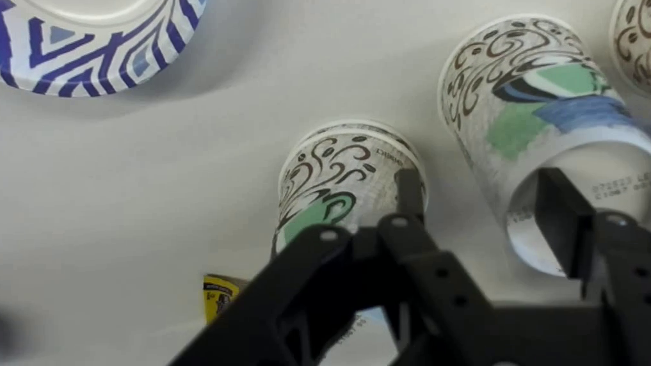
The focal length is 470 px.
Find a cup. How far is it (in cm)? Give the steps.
Location: (533, 111)
Edge pixels: (477, 181), (622, 102)
Size in the image = √((622 − 477)² + (181 − 102)²) = 165 px
Real size ≈ 5.9 cm
Distance = focal length × real size / size in the image = 470 × 5.9 / 165 = 16.8 cm
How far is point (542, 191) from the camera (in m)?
0.160
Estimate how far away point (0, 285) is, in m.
0.333
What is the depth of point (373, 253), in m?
0.120
